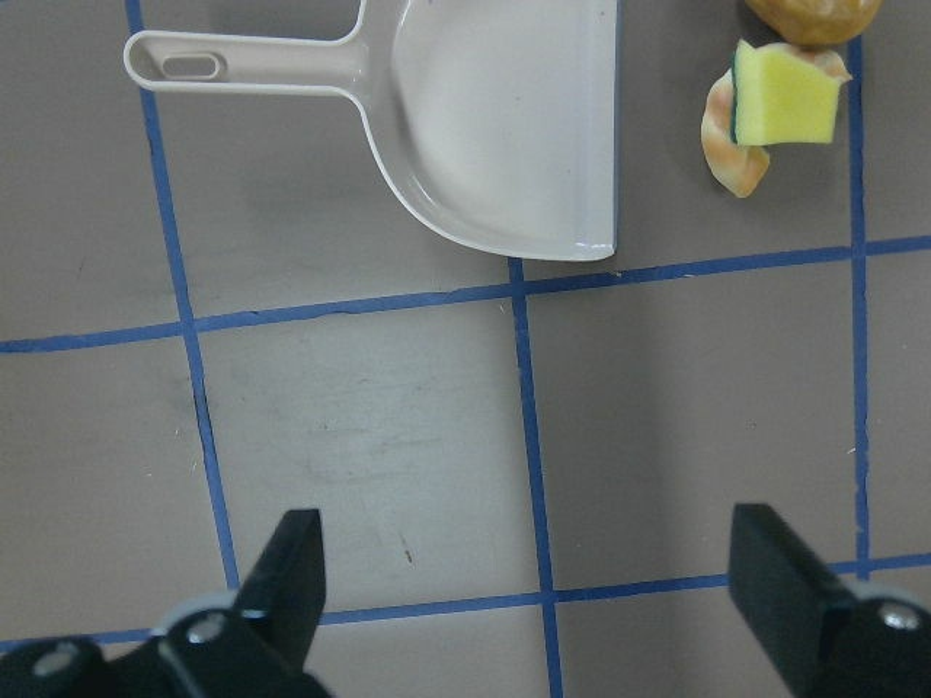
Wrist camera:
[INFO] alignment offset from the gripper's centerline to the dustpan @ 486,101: 1 cm left / 14 cm up
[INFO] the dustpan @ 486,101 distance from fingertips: 36 cm
